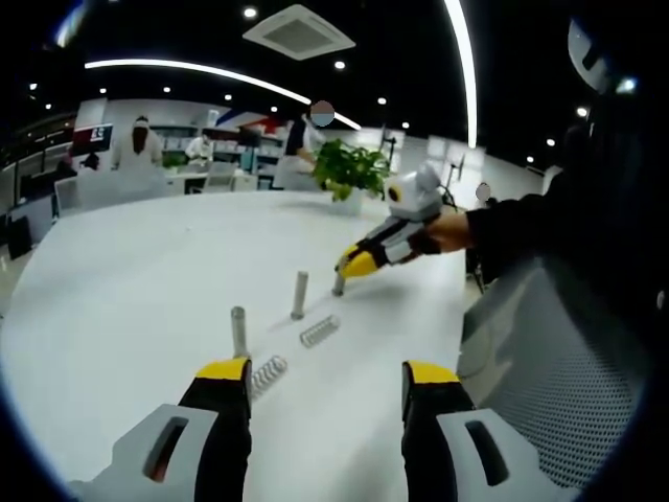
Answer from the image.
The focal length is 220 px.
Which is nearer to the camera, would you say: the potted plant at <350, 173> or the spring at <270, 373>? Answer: the spring
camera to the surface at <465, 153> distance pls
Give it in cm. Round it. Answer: 345 cm
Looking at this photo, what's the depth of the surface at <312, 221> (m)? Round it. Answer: 0.75 m
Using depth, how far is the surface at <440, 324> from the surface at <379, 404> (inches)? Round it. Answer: 7 in
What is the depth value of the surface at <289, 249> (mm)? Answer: 466 mm
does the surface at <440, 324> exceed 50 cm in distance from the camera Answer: nope
